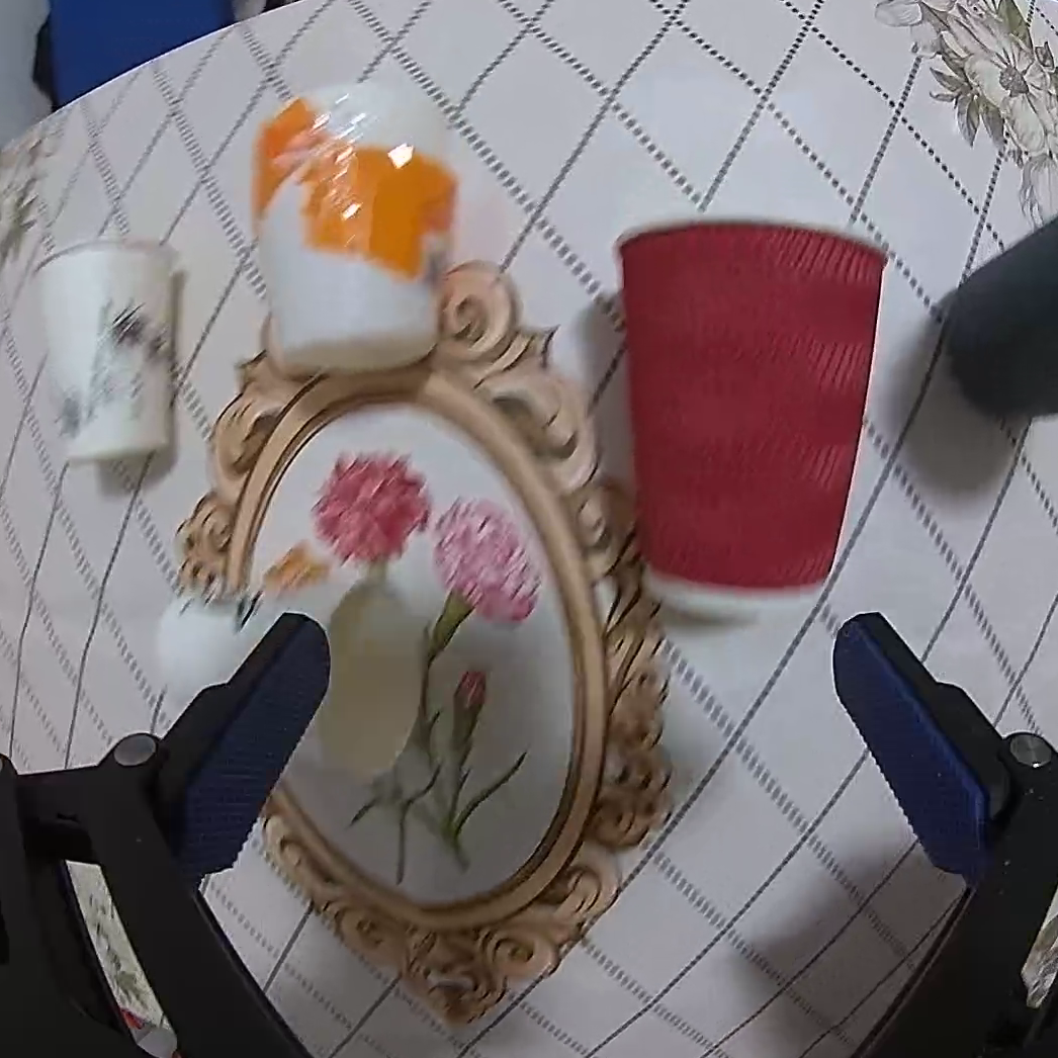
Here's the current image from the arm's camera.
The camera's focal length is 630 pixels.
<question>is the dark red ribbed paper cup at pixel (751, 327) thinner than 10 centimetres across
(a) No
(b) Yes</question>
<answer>b</answer>
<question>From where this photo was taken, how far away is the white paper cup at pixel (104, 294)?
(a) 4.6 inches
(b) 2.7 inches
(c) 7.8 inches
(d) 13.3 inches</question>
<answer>c</answer>
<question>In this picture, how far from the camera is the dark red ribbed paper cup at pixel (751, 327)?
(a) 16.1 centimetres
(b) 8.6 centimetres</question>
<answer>a</answer>
